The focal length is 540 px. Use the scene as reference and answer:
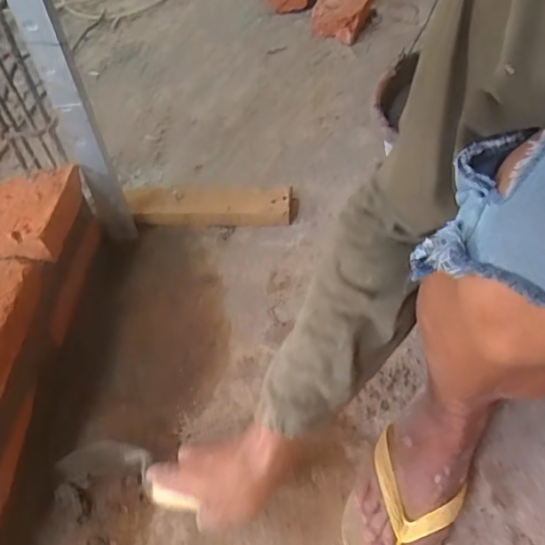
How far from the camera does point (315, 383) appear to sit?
1.422 feet

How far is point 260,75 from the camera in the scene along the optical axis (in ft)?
3.58

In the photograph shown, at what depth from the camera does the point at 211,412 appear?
656mm

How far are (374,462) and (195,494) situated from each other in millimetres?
210

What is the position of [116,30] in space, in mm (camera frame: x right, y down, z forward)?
(-345, -536, 1205)

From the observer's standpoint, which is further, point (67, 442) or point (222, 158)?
point (222, 158)

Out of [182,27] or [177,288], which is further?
[182,27]

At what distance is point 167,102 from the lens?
102.2cm

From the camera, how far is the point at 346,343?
0.42 meters

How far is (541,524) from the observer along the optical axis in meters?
0.56

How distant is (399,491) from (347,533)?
0.07 m

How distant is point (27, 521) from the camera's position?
588 millimetres

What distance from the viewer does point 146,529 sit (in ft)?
1.89

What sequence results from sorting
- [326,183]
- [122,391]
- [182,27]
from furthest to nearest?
[182,27] → [326,183] → [122,391]

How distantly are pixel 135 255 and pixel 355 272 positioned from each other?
1.577ft

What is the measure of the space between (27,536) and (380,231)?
19.46 inches

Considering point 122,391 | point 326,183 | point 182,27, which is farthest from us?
point 182,27

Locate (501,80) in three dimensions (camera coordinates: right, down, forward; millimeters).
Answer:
(94, -79, 222)

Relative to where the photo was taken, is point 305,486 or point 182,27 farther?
point 182,27

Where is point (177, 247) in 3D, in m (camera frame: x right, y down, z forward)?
(-0.144, -0.038, 0.822)

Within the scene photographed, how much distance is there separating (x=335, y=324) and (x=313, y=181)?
508mm

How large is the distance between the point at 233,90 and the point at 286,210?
0.37 m

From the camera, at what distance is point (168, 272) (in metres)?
0.79
